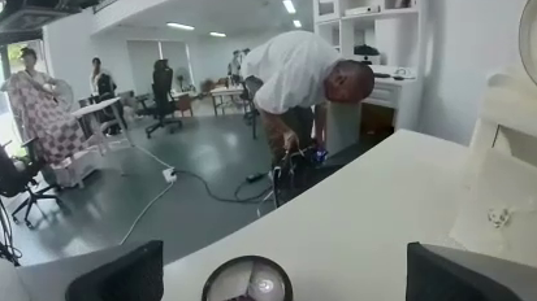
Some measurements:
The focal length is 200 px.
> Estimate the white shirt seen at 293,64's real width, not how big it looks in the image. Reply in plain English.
It's about 44.4 centimetres across.
